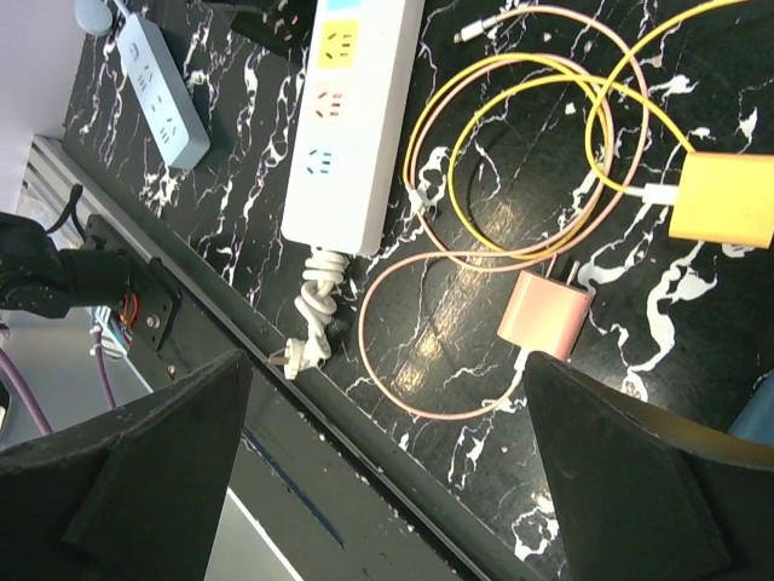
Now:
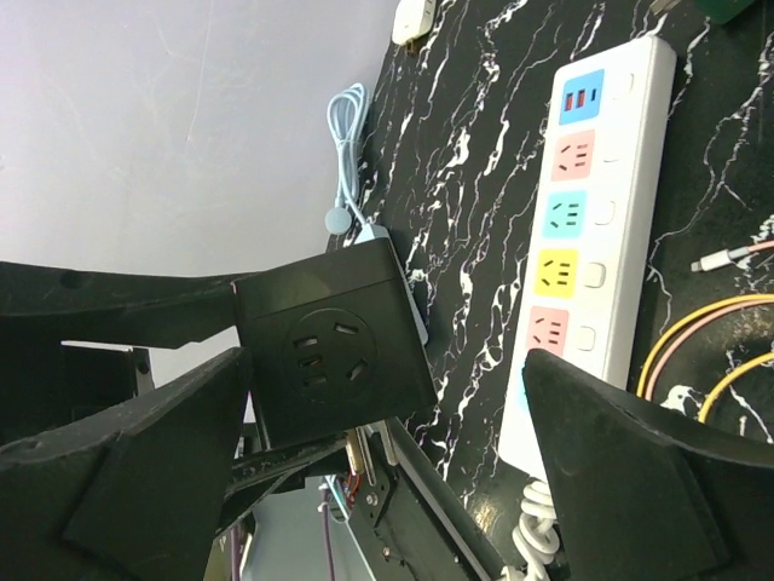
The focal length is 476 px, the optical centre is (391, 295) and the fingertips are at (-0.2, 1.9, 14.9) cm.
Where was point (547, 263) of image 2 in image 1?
[330, 36]
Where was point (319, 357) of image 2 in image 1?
out of view
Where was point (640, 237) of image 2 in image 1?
[414, 9]
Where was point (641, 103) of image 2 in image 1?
out of view
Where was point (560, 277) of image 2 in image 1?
[342, 49]
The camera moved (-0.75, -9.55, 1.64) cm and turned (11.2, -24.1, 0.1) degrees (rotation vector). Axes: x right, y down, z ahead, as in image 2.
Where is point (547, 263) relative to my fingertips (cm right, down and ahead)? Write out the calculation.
In image 1: (330, 36)
Lens distortion: small
With the camera's turn undone = (330, 36) rotated by (-11.2, 24.1, -0.1) degrees = (532, 141)
Parallax in y = 141 - 263 = -122 px
Pixels from centre = 141 - 295 = -154 px
Depth = (focal length · move down - pixels from centre · move ahead) / parallax = (476 · (-9.55) - (-154) · 1.64) / (-122) = (-4545.8 - (-252.56)) / (-122) = -4293.24 / (-122) = 35.2 cm
Right of the camera = (x - centre x) · depth / focal length = (547 - 391) · 35.2 / 476 = 11.5 cm
Down from the camera = (y - centre y) · depth / focal length = (263 - 295) · 35.2 / 476 = -2.4 cm
Offset = (right, down, depth) - fingertips = (11.5, -2.4, 35.2) - (-0.2, 1.9, 14.9) = (11.7, -4.3, 20.3) cm
Between the fingers? no
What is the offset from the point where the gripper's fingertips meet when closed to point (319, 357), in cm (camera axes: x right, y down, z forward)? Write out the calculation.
In image 1: out of view, so can't triangulate
Depth by eye ≈ 15.3 cm
Right of the camera = (x - centre x) · depth / focal length = (319 - 391) · 15.3 / 476 = -2.3 cm
Down from the camera = (y - centre y) · depth / focal length = (357 - 295) · 15.3 / 476 = 2.0 cm
Offset = (right, down, depth) - fingertips = (-2.3, 2.0, 15.3) - (-0.2, 1.9, 14.9) = (-2.1, 0.1, 0.4) cm
Between the fingers? maybe
